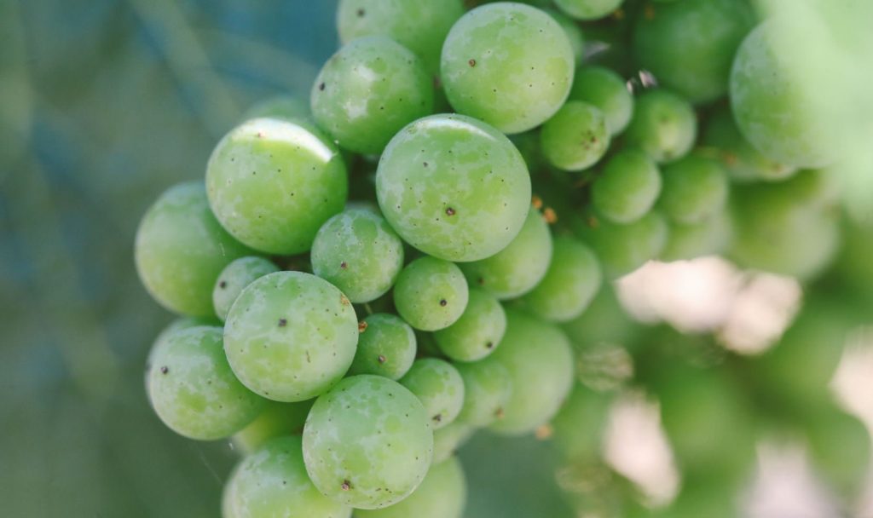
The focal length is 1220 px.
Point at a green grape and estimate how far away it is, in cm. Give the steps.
Position in the image: (453, 187)
Edge pixels: (385, 150), (521, 225)
Size in pixels = √((521 - 385)² + (225 - 150)²) = 155 px
Actual size ≈ 1.4 cm
Depth = focal length · actual size / size in pixels = 1220 · 1.4 / 155 = 11.0 cm
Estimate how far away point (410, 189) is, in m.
0.11
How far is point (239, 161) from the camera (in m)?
0.11
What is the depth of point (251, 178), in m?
0.11
